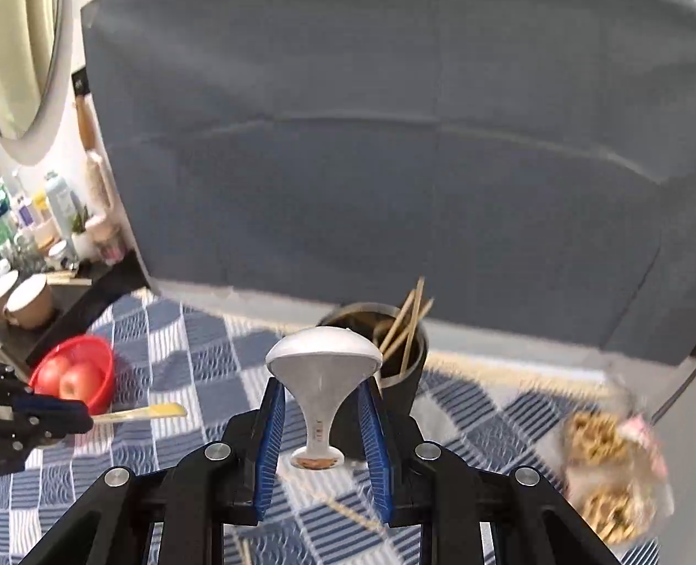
Prompt: how much deeper in the frame is the spot at (x=584, y=403) than the white spoon at (x=321, y=379)
Give it in inches. Use a full sentence.
Response: In this image, the spot at (x=584, y=403) is behind the white spoon at (x=321, y=379) by roughly 11.4 inches.

Prompt: Need depth of the spot at (x=310, y=557) from the camera. Give it in inches. Use a full sentence.
Response: The z-distance from the camera to the spot at (x=310, y=557) is 10.2 inches.

Prompt: So how far away from us is the spot at (x=208, y=125) in this picture (inches)? Use a full sentence.
Response: Relative to the camera, the spot at (x=208, y=125) sits at a depth of 16.6 inches.

Prompt: is the camera less than 5 inches away from the spot at (x=298, y=367)
Yes or no?
Response: Yes.

Prompt: ok so the spot at (x=330, y=248) and the spot at (x=332, y=182), which one is further away from the camera in this shot
Use a full sentence.
Response: Out of the spot at (x=330, y=248) and the spot at (x=332, y=182), the one further from the camera is the spot at (x=330, y=248).

Prompt: how about the spot at (x=137, y=116), is it farther than 8.4 inches from the camera
Yes or no?
Response: Yes.

Prompt: Length of the straight line joining the spot at (x=298, y=367) and the white spoon at (x=321, y=379) (inches)? Reply in plain English.
Response: Straight-line distance, the spot at (x=298, y=367) to the white spoon at (x=321, y=379): 0.3 inches.

